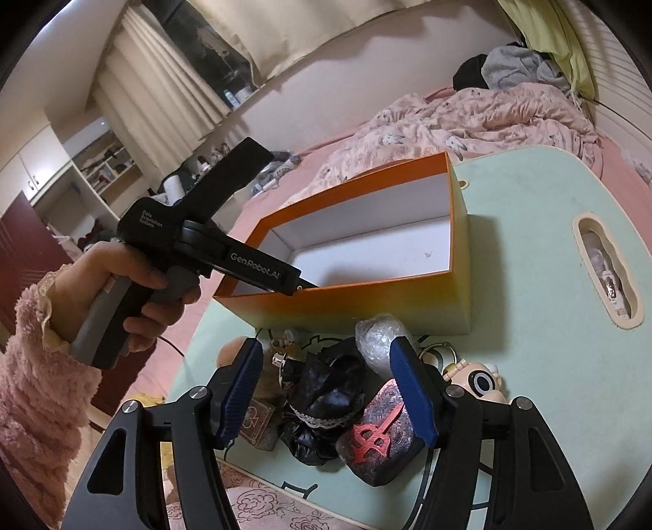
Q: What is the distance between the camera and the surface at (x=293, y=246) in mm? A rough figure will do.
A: 351
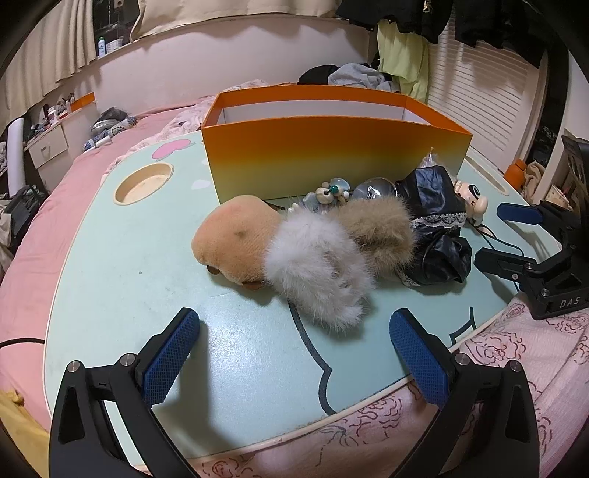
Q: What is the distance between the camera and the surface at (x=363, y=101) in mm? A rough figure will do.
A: 229
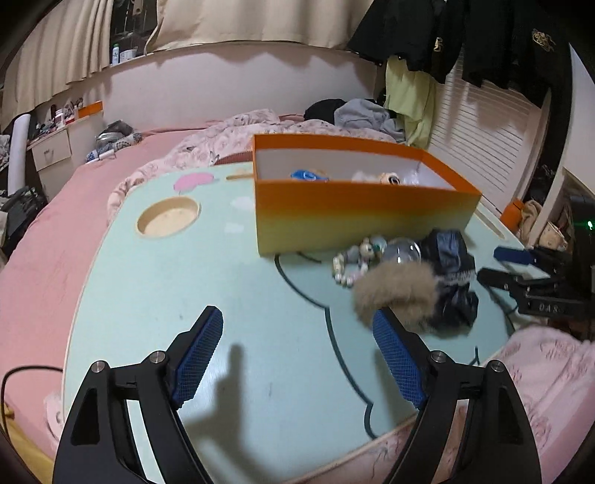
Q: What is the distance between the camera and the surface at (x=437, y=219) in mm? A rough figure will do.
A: 195
